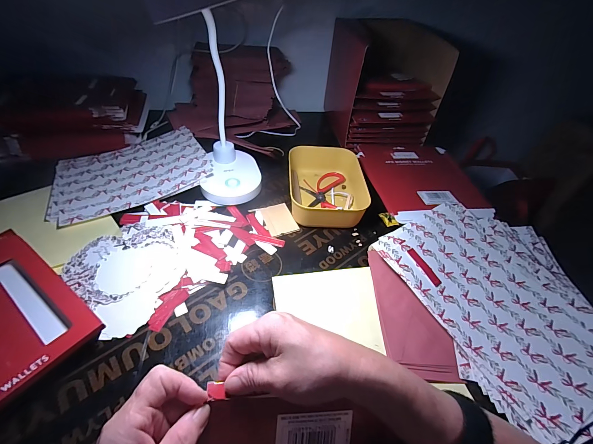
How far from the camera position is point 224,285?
1.345ft

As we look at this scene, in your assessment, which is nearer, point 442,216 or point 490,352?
point 490,352

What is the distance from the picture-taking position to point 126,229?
18.31 inches

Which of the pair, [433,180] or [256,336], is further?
[433,180]

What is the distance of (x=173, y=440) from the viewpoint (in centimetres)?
20.5

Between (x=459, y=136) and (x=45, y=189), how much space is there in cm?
120.6

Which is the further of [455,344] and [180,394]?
[455,344]

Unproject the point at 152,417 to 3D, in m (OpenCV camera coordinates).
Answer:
(-0.106, 0.143, 0.207)

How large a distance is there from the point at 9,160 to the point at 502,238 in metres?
0.935

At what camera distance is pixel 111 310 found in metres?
0.368

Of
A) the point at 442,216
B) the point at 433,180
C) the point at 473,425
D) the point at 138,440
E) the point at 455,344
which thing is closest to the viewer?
the point at 138,440

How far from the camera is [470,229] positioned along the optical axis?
458 millimetres

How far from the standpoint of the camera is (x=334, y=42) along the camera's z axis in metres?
0.730

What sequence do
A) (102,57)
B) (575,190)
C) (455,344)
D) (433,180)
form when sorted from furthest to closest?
(575,190) → (102,57) → (433,180) → (455,344)

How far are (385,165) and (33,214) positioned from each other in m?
0.659

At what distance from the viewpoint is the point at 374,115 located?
2.152ft

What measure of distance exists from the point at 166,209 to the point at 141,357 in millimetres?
251

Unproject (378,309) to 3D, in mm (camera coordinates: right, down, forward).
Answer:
(115, 123, 399)

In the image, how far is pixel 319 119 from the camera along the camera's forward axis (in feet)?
2.930

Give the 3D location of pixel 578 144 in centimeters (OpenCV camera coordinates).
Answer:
(90.2, -24.9, 90.6)

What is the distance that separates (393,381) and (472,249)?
30.8cm

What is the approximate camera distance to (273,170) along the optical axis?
612 millimetres

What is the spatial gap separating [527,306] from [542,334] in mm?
38
